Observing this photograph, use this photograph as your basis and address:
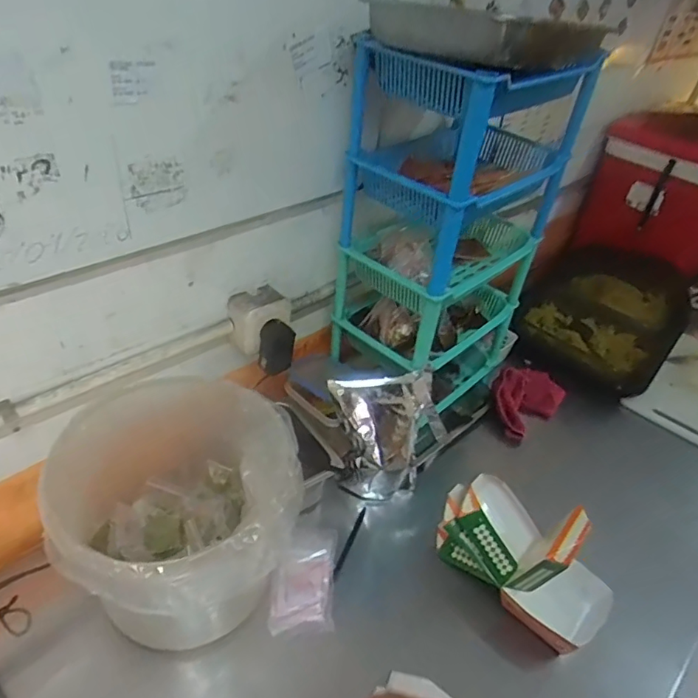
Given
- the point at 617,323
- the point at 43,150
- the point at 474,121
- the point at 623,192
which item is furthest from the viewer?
the point at 623,192

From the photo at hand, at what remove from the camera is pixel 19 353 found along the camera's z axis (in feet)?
1.878

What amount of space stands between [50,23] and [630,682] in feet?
7.007

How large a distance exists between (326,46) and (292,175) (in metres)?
0.157

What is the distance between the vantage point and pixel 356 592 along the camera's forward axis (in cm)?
118.4

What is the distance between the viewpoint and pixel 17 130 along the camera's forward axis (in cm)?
46.1

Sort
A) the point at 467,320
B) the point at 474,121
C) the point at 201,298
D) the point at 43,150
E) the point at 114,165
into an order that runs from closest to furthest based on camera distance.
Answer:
the point at 43,150 < the point at 114,165 < the point at 474,121 < the point at 201,298 < the point at 467,320

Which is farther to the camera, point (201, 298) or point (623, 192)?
point (623, 192)

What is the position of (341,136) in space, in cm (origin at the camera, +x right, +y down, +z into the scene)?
(-0.9, -28.6, 71.0)

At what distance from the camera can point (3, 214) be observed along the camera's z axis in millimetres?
487

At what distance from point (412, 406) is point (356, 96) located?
0.437m

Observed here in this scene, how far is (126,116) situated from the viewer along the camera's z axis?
1.699 ft

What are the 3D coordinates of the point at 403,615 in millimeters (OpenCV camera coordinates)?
(129, 627, 1236)

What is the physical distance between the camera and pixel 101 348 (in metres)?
0.641

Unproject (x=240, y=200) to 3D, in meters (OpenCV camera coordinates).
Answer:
(-0.138, -0.188, 0.665)

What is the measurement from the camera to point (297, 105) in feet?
2.129

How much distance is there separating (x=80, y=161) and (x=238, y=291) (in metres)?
0.282

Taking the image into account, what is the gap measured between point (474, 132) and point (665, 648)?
1.707 m

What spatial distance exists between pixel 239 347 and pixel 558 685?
5.667 feet

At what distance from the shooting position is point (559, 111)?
3.554 feet

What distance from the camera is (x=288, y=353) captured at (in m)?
0.781

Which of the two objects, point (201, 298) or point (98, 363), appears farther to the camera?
point (201, 298)

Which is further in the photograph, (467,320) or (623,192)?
(623,192)
